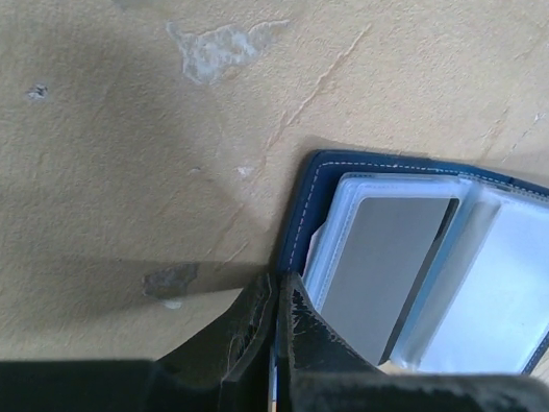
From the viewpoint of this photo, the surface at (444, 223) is 18 cm away.
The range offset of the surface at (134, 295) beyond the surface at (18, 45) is 4 cm.
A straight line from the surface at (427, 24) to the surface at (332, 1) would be 4 cm long.
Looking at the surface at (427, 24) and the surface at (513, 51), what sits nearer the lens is the surface at (427, 24).
